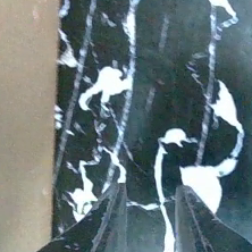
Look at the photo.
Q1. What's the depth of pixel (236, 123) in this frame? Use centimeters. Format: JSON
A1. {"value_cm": 13.9}

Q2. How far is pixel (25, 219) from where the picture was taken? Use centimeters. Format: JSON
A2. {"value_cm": 15.7}

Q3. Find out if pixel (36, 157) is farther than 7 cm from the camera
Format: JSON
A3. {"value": true}

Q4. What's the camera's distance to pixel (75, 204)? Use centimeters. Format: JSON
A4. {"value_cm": 17.2}

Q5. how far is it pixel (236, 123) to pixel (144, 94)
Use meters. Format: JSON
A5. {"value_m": 0.033}

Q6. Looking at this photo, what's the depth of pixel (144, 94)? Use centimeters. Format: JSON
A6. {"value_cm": 15.1}

